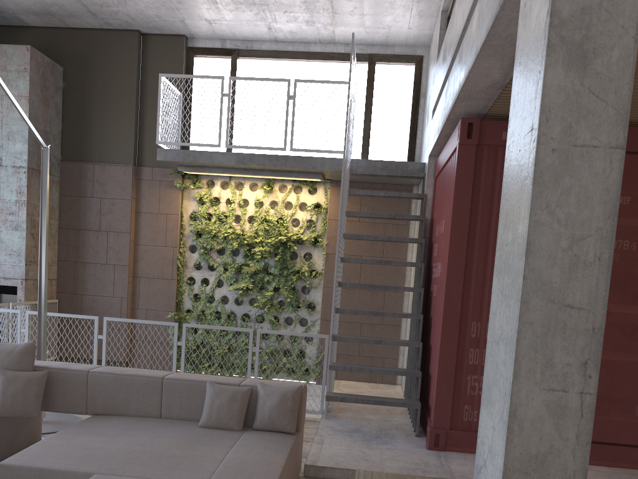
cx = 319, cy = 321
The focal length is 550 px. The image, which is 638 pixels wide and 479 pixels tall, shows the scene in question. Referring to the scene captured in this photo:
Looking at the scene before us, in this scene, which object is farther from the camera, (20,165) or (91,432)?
(20,165)

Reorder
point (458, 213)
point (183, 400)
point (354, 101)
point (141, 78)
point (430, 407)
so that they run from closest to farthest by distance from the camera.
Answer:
point (183, 400) → point (458, 213) → point (430, 407) → point (354, 101) → point (141, 78)

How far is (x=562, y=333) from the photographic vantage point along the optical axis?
2.18 meters

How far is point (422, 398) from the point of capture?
6488 millimetres

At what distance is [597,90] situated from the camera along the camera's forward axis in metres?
2.09

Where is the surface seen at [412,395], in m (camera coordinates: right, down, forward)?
(1.09, 0.86, 6.33)

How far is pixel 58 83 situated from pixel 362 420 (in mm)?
6753

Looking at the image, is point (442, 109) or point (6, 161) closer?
point (442, 109)

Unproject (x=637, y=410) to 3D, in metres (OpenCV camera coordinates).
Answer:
(2.94, 0.82, 5.04)

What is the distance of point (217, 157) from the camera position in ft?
24.4

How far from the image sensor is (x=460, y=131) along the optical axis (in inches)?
195

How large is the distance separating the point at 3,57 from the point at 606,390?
8590 mm

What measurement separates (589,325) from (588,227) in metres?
0.38

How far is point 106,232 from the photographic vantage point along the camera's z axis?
843 cm

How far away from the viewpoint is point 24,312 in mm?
7744

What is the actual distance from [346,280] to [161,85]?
12.2ft

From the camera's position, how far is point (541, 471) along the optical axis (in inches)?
87.7

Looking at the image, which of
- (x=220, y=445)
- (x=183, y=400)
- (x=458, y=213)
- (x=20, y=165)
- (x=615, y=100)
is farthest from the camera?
(x=20, y=165)

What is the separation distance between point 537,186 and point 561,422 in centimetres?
95

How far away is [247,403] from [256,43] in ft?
20.6

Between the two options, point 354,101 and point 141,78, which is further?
point 141,78

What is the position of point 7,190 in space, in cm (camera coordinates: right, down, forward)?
(-439, -185, 770)

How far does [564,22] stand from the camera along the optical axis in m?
2.08
